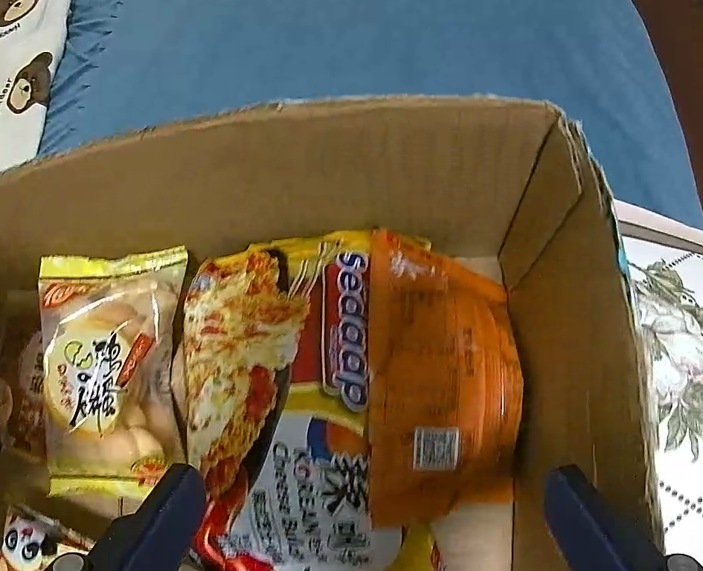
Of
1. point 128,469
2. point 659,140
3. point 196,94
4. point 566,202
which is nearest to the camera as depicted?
point 566,202

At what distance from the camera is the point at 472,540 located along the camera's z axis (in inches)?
6.84

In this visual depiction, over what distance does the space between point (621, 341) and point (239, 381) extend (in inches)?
5.41

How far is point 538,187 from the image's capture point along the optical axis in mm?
154

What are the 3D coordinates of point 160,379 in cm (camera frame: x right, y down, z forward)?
(-8.8, 4.1, 19.5)

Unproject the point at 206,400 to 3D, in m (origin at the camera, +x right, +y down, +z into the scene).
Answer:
(-0.060, 0.046, 0.177)

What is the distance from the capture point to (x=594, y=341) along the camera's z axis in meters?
0.12

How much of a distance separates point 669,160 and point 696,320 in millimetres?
446

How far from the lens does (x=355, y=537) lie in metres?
0.15

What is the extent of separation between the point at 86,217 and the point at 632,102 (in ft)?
2.23

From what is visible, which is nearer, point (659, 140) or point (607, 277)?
point (607, 277)

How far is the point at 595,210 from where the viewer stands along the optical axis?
0.12m

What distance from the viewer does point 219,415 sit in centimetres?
17.3

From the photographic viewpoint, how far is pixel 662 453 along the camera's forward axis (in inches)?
6.72

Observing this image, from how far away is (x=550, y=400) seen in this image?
0.501 ft

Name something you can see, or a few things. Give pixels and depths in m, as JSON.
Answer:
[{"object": "open cardboard box", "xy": [243, 173], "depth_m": 0.162}, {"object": "noodle pack", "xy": [265, 374], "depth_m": 0.174}, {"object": "orange pack", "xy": [440, 374], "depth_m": 0.159}]

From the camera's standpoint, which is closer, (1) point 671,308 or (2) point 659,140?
(1) point 671,308

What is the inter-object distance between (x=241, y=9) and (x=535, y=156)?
2.655 ft
